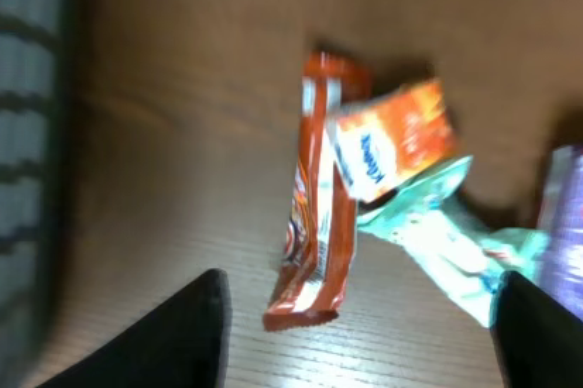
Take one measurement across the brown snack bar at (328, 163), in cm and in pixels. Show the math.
Physical size ≈ 16.9 cm
Endpoints: (302, 325), (345, 59)
Apparent size = √((345 − 302)² + (325 − 59)²) = 269 px
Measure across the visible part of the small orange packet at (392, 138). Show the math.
Physical size ≈ 5.0 cm
Endpoints: (379, 97), (406, 179)
Apparent size = √((406 − 379)² + (179 − 97)²) = 86 px
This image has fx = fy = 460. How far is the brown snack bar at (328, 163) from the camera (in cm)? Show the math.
Depth = focal length × physical size ÷ apparent size = 460 × 16.9 ÷ 269 = 28.9 cm
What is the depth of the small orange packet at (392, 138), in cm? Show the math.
Depth = focal length × physical size ÷ apparent size = 460 × 5.0 ÷ 86 = 26.7 cm
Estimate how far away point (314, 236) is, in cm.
28.4
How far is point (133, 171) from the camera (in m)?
0.303
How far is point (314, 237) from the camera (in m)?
0.284
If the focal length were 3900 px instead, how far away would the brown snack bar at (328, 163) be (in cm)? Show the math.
Depth = focal length × physical size ÷ apparent size = 3900 × 16.9 ÷ 269 = 245.0 cm
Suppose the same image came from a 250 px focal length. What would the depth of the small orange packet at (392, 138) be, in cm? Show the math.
Depth = focal length × physical size ÷ apparent size = 250 × 5.0 ÷ 86 = 14.5 cm
